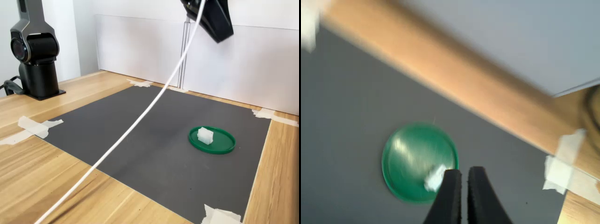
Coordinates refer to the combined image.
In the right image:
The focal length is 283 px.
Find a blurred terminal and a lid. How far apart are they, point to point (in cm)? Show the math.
Blurred terminal: pixel (435, 178), depth ≈ 32.5 cm
Lid: pixel (410, 156), depth ≈ 32.6 cm
Gap in the image plane ≈ 3.8 cm
Depth gap = 32.6 − 32.5 = 0.1 cm
Distance = √(gap in the image plane² + depth gap²) = √(3.8² + 0.1²) = 3.8 cm
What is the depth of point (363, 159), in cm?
31.5
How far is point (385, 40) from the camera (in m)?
0.344
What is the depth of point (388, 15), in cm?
35.0
